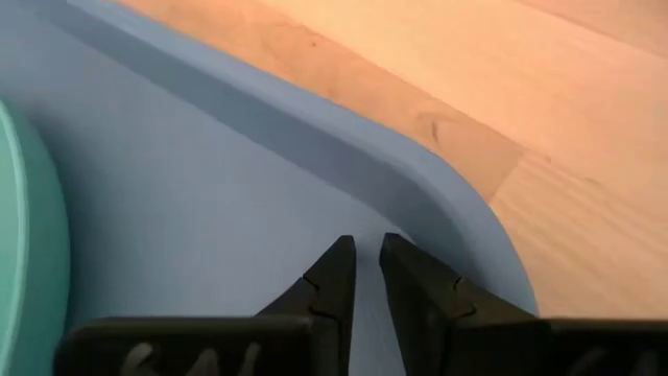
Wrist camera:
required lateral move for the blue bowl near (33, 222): Left.
